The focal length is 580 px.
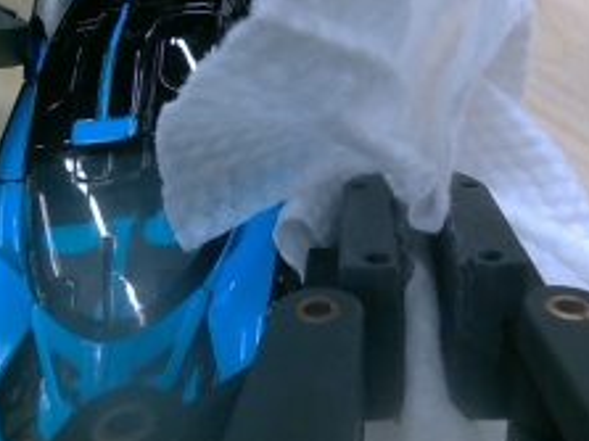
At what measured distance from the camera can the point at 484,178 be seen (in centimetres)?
9.6

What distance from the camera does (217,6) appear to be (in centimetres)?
10.4

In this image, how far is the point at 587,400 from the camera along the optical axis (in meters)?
0.050

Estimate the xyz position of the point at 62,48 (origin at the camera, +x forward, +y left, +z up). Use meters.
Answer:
(0.114, 0.044, 0.033)

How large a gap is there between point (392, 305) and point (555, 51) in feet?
0.285

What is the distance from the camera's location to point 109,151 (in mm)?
105

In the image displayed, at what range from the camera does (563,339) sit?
0.058 meters

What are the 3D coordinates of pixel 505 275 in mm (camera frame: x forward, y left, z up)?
(67, -25, -7)

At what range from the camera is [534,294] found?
0.065 metres

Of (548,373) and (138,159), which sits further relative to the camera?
(138,159)

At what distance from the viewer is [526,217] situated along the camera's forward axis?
0.093 meters

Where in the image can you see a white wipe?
(384, 40)

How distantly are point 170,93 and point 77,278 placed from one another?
35 millimetres

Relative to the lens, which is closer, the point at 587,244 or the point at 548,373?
the point at 548,373

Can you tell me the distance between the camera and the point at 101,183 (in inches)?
4.10

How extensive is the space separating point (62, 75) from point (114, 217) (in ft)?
0.101

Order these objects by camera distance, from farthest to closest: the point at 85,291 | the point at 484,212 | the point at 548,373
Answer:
the point at 85,291, the point at 484,212, the point at 548,373

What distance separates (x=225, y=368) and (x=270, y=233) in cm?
2.0
